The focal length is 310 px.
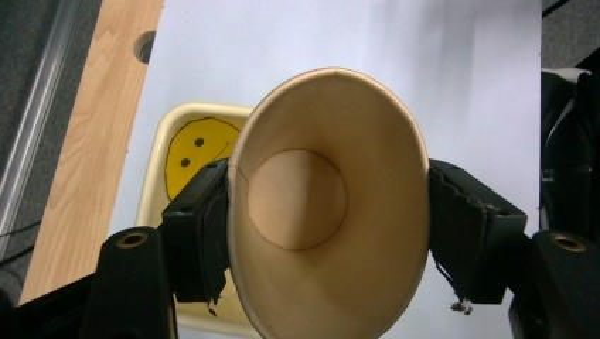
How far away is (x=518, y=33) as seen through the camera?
1.310 feet

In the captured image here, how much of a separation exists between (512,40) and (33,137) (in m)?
1.34

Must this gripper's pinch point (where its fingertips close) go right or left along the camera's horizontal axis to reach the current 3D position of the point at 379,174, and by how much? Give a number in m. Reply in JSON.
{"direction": "right", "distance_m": 0.017}

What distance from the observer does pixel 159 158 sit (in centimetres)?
22.3

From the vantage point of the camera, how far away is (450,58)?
15.50 inches

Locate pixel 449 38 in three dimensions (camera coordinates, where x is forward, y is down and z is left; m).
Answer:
(0.398, -0.171, -0.195)

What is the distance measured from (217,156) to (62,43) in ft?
3.99

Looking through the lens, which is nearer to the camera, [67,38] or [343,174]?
[343,174]

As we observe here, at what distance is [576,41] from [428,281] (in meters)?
1.26

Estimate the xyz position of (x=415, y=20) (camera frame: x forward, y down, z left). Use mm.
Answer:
(403, -197, -152)

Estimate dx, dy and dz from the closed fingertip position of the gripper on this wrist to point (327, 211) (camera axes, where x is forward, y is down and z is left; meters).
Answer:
(0.045, 0.014, -0.005)

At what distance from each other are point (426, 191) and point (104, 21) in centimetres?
51.2

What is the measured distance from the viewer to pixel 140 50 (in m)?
0.42

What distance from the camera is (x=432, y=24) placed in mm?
402

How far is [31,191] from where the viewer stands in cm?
100.2

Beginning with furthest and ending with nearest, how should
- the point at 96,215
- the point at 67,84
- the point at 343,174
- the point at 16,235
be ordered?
the point at 67,84, the point at 16,235, the point at 96,215, the point at 343,174

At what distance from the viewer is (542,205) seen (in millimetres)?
379

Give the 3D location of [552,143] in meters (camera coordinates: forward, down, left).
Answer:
(0.400, -0.035, -0.331)

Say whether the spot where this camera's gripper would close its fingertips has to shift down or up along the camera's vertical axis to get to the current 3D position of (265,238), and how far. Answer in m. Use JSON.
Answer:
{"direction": "down", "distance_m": 0.027}

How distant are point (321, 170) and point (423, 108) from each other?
281 mm

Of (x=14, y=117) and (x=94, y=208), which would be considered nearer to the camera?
(x=94, y=208)

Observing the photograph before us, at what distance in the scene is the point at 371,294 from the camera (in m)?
0.09

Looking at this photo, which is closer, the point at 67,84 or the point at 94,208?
the point at 94,208

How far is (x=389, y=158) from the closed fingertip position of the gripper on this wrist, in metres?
0.03

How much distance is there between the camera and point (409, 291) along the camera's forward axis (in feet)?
0.26

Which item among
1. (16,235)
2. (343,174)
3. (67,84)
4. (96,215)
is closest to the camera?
(343,174)

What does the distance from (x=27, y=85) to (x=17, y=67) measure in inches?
3.18
